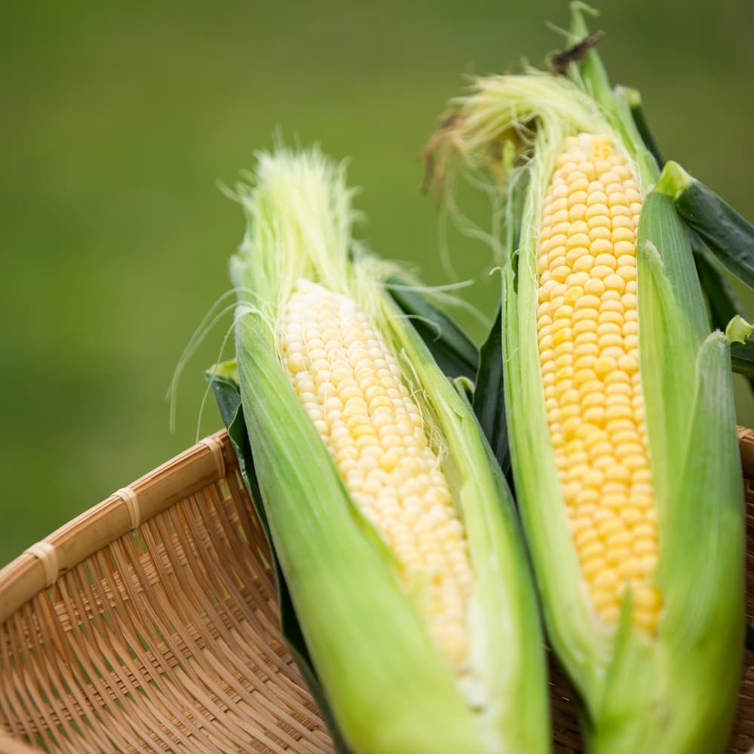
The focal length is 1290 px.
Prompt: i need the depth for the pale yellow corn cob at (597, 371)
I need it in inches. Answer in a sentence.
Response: The pale yellow corn cob at (597, 371) sits 16.4 in from the camera.

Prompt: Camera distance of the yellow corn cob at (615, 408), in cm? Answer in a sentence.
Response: The estimated depth of the yellow corn cob at (615, 408) from the camera is 40.5 cm.

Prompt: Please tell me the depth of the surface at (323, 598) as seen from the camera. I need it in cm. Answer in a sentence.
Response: The surface at (323, 598) lies at roughly 37.6 cm from the camera.

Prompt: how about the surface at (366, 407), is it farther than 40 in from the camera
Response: nope

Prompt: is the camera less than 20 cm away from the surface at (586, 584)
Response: nope

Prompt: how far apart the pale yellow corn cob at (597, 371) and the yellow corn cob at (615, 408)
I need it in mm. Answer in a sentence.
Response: distance from the pale yellow corn cob at (597, 371) to the yellow corn cob at (615, 408) is roughly 17 mm

